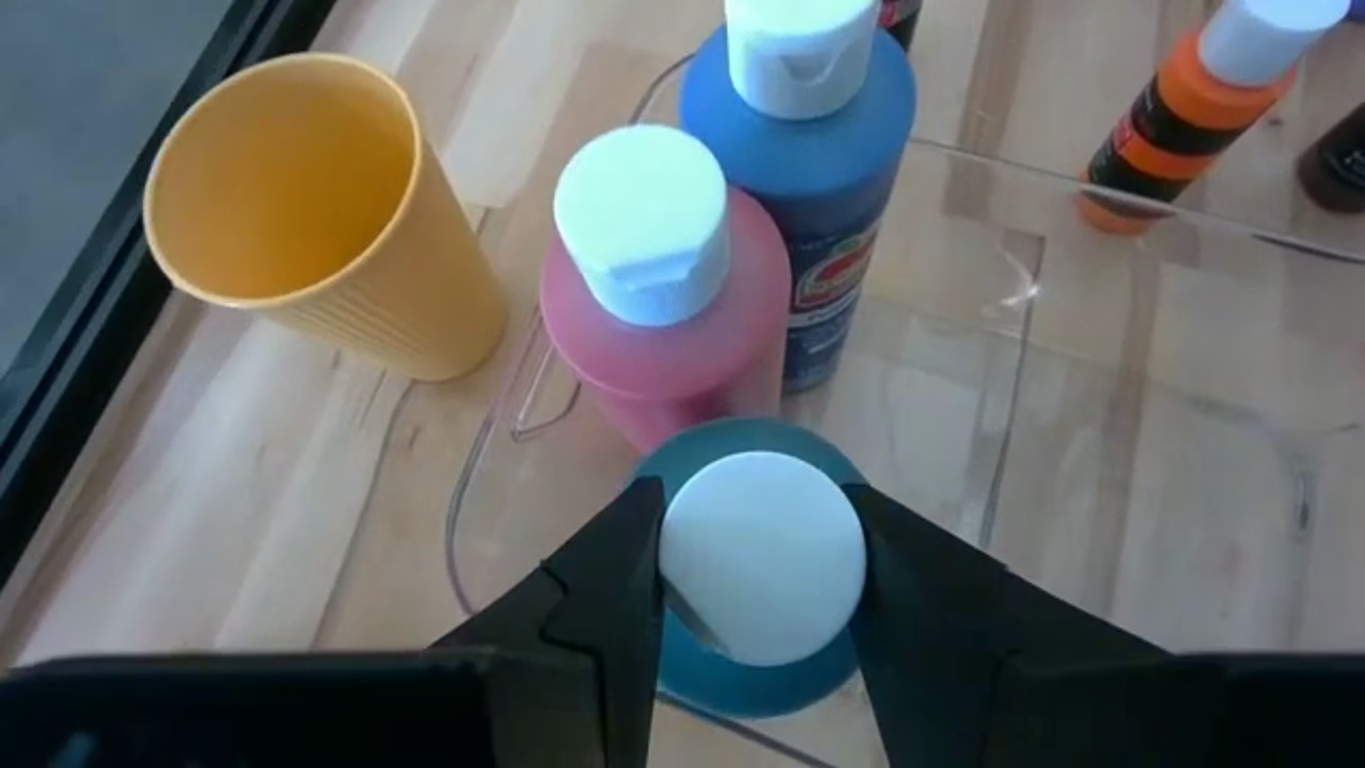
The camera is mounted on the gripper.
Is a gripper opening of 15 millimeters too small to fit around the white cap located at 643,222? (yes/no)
Yes.
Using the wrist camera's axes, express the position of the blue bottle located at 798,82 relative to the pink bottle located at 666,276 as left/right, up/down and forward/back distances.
Right by 23 millimeters, up by 37 millimeters, forward by 14 millimeters.
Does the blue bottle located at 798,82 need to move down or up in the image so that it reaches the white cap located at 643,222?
Down.
